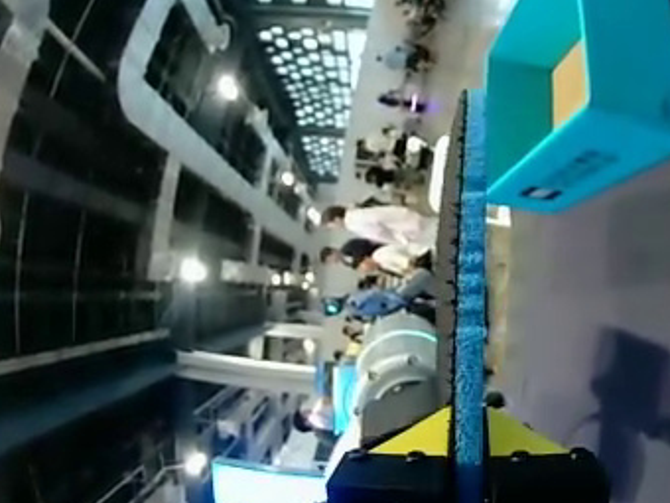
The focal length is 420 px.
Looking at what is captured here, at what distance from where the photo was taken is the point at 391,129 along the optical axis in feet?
21.31

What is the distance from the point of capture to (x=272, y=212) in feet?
25.31

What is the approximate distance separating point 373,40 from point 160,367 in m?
5.98

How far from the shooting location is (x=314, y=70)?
6.87 meters

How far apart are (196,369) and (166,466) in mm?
1612

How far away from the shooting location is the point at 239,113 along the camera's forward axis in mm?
7182

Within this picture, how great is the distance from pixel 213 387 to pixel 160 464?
1734 millimetres

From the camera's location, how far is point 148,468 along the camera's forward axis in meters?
4.95

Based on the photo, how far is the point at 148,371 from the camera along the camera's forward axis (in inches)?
216.97

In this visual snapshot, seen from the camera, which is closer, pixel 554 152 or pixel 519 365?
pixel 554 152

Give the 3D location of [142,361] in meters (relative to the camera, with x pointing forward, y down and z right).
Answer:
(5.468, 1.509, -2.912)

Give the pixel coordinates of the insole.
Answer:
[462,227]

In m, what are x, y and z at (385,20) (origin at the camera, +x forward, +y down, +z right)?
(5.904, -3.666, 0.561)

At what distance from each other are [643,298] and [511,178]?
23.5 cm

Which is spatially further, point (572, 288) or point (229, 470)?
point (229, 470)

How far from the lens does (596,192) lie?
1.608ft

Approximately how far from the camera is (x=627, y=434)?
358 millimetres
